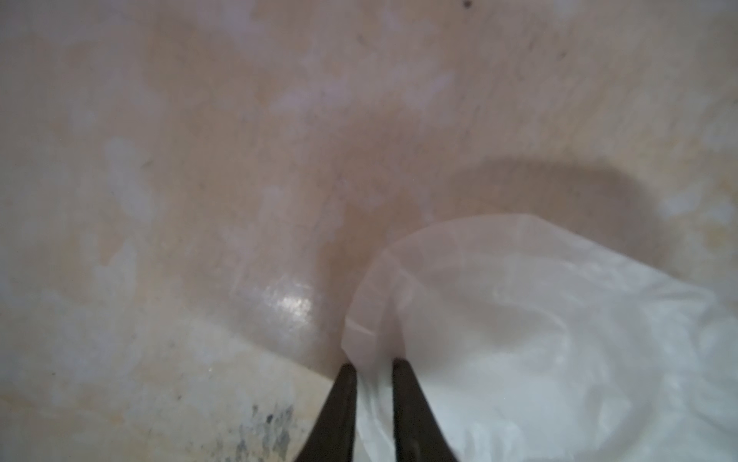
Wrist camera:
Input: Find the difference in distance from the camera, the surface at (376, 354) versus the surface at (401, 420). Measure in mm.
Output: About 21 mm
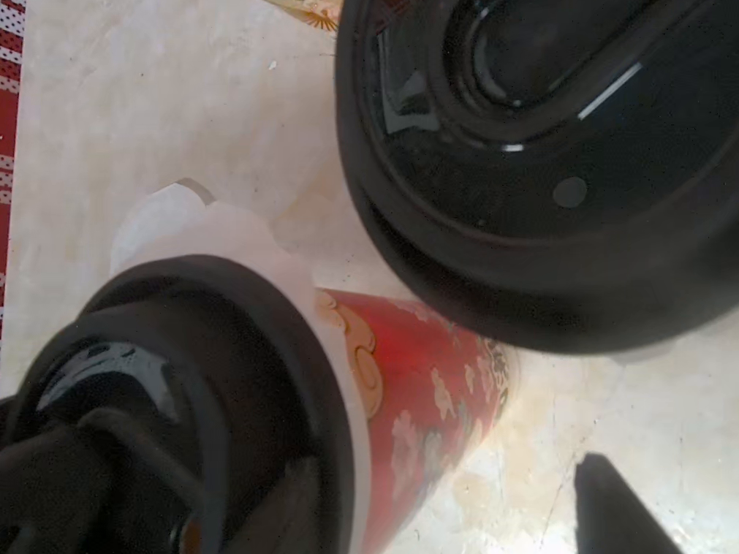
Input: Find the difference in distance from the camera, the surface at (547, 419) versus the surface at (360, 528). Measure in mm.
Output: About 129 mm
